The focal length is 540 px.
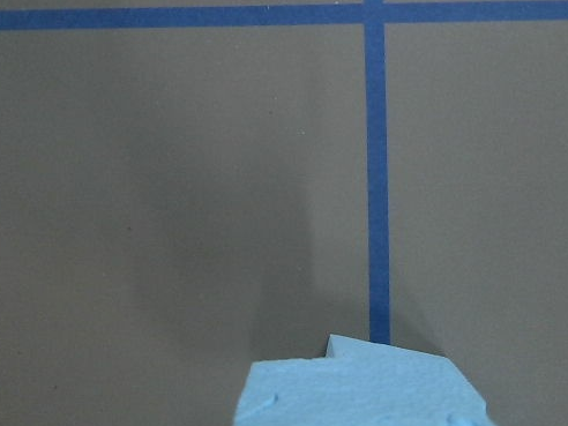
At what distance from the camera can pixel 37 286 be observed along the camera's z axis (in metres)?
0.269

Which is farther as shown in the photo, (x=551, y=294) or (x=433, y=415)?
(x=551, y=294)

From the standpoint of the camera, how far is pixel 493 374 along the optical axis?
261mm

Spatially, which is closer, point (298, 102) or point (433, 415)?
point (433, 415)

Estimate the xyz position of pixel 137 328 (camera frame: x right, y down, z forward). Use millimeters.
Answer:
(-71, 56, 268)

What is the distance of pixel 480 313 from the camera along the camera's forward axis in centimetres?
26.0

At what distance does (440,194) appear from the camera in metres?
0.259

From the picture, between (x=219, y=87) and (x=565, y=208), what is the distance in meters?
0.180

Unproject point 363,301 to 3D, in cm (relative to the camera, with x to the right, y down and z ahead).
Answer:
(3.9, 4.4, 26.3)

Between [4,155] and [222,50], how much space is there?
0.118 metres

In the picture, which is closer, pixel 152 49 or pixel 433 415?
pixel 433 415

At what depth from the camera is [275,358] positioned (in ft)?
0.871

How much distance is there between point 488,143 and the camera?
258mm

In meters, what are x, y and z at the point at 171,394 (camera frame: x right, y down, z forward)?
(-0.055, 0.088, 0.268)

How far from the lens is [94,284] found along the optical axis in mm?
268

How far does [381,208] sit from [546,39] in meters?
0.117

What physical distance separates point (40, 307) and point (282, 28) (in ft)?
0.591

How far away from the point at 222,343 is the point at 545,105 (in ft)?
0.647

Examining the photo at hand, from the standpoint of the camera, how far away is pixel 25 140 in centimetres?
26.8

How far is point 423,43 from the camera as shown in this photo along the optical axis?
258 millimetres

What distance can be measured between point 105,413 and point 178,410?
0.035 metres
